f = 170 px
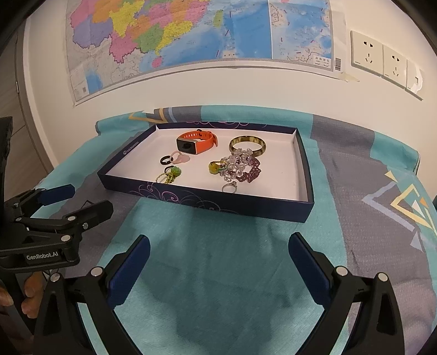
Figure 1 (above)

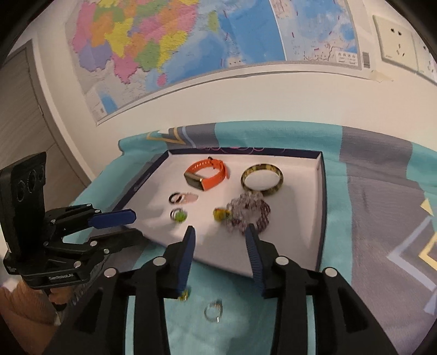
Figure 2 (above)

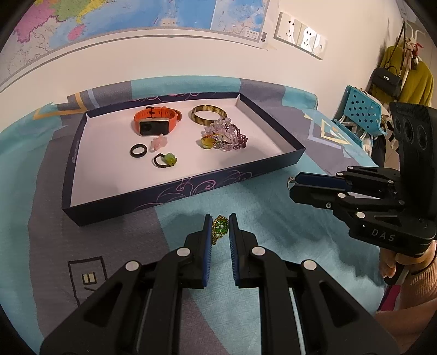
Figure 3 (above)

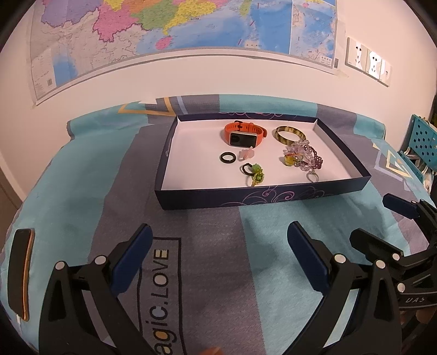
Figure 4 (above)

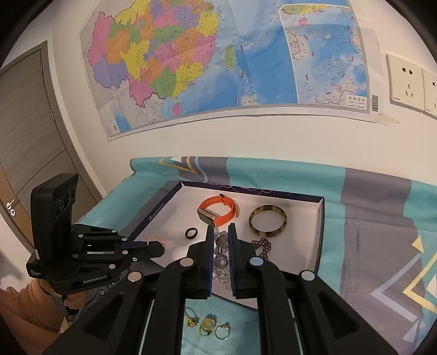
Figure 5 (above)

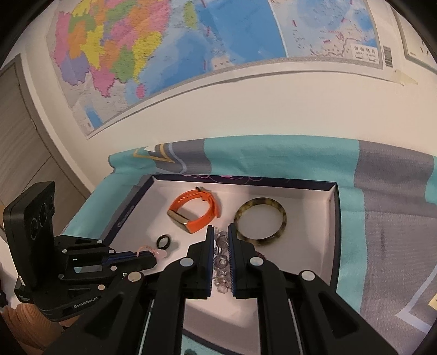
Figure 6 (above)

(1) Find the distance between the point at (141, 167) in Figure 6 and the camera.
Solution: Close to 0.429 m.
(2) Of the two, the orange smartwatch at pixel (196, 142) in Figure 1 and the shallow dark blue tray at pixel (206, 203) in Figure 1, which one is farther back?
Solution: I'd go with the orange smartwatch.
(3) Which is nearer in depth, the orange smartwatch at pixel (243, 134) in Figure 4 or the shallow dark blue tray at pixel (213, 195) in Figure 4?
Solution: Closer: the shallow dark blue tray
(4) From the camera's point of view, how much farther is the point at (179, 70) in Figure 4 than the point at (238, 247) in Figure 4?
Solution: The point at (179, 70) in Figure 4 is 0.156 m farther back.
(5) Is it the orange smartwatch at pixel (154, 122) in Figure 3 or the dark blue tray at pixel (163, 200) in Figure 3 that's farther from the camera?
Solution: I'd go with the orange smartwatch.
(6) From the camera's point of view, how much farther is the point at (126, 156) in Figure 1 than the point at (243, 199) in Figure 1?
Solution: Estimated 0.115 m.
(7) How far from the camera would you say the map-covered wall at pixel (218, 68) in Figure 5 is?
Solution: It's about 0.259 m away.
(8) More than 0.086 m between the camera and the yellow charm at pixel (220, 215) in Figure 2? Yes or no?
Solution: yes
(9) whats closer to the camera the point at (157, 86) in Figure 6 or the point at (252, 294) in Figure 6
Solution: The point at (252, 294) in Figure 6 is nearer the lens.
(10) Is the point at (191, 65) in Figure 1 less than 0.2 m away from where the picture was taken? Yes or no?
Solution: no
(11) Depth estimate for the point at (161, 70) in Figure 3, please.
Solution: 0.281 m.
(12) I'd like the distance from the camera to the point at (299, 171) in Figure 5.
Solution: About 0.294 m from the camera.
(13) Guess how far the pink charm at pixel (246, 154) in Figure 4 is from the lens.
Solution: Close to 0.237 m.
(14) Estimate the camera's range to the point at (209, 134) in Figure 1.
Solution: Its depth is about 0.305 m.
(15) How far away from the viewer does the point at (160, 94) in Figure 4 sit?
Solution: That's 0.337 m.
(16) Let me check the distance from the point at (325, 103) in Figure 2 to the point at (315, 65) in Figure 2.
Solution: Estimated: 0.069 m.
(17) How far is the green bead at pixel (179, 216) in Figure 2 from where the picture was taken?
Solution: Approximately 0.222 m.
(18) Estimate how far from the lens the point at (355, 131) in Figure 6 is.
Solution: Somewhere near 0.167 m.
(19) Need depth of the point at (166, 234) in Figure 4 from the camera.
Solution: 0.156 m.
